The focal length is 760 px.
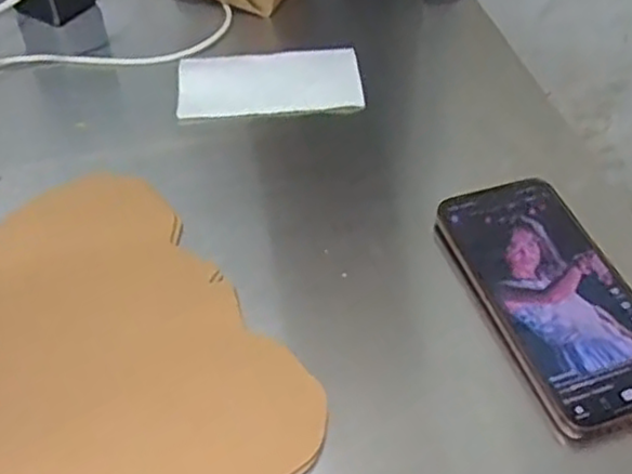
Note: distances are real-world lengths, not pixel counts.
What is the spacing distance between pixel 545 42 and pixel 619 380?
816mm

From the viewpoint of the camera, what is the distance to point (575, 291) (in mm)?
414

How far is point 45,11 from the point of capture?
61.4 centimetres

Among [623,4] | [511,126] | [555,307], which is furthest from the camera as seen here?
[511,126]

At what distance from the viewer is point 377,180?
0.91 m

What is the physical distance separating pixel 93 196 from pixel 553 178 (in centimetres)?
97.9

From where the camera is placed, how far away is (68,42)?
0.65 m

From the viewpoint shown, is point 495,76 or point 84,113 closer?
point 84,113

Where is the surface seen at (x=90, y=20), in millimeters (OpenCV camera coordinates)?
(-190, -183, 651)

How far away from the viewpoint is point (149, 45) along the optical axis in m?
0.68

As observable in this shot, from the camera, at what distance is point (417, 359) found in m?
0.97

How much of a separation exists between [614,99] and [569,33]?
0.17 metres

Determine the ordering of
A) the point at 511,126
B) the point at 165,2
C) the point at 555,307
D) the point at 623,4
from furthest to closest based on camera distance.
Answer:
the point at 511,126 → the point at 623,4 → the point at 165,2 → the point at 555,307

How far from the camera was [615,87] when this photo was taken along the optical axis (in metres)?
1.18

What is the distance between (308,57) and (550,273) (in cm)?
26.6

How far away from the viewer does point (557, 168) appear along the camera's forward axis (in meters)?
1.27

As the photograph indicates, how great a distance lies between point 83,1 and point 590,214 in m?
0.98

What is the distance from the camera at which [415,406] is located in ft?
3.17

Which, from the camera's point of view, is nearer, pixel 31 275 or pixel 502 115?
pixel 31 275

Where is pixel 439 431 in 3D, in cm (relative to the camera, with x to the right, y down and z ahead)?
(15.8, 24.7, 95.8)

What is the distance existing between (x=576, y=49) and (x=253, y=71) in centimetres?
69.8

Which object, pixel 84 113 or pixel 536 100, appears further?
pixel 536 100

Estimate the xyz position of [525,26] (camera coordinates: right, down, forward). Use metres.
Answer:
(0.302, -0.304, 1.079)
